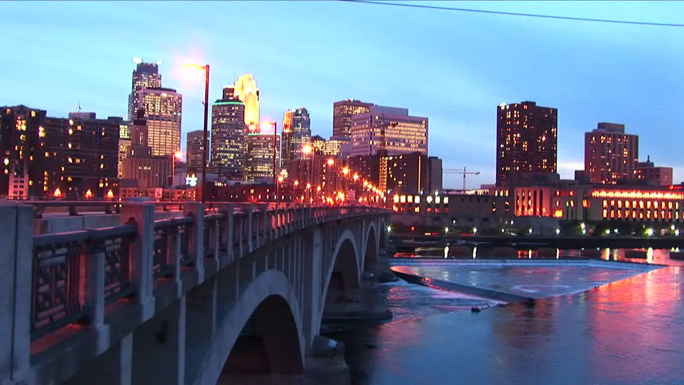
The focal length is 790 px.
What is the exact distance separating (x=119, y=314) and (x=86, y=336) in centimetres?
111

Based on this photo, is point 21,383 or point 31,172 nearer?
point 21,383

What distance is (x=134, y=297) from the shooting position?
331 inches

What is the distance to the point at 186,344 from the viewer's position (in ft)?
42.8

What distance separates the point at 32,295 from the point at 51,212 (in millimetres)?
10652

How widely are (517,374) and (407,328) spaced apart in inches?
613

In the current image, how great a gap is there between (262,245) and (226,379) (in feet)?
44.0

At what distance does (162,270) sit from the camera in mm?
9945

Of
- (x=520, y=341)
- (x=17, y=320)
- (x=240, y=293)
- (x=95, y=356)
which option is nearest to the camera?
(x=17, y=320)

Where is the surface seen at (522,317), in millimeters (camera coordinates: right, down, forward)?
(14319, 9949, 62438)

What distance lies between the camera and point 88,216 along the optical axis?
937 centimetres

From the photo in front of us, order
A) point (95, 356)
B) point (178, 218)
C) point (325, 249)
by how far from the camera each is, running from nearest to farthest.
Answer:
point (95, 356), point (178, 218), point (325, 249)

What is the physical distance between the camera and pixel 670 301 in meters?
72.8

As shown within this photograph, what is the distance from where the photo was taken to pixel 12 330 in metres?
5.38

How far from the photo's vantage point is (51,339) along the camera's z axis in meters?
6.52

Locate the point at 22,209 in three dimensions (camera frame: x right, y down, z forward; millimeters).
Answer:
(-2171, 114, 5348)

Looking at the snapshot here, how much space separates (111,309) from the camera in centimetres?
802

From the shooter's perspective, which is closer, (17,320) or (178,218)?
(17,320)

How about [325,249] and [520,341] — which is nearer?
[325,249]

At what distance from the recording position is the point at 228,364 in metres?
31.7

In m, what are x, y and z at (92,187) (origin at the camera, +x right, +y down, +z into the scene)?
(-22.09, -0.40, 69.69)

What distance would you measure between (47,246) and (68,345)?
84cm

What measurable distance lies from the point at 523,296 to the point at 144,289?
7103cm
